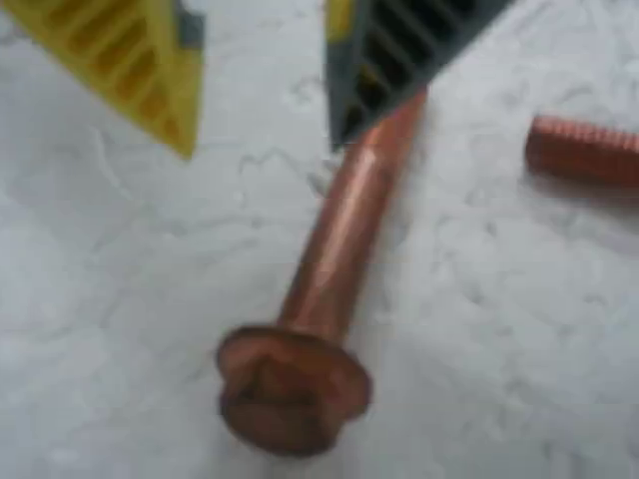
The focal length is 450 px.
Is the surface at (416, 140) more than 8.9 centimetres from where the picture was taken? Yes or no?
Yes
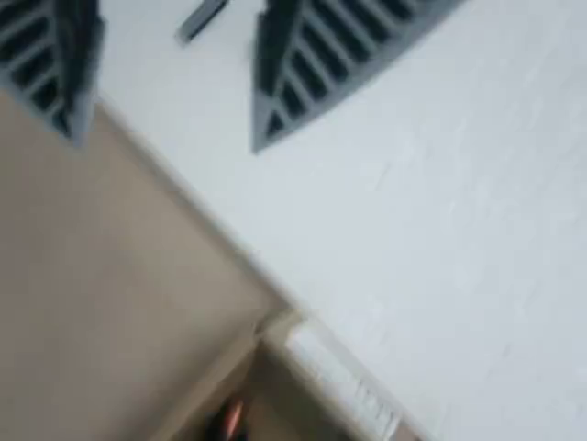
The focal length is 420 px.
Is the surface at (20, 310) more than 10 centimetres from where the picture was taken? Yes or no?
Yes
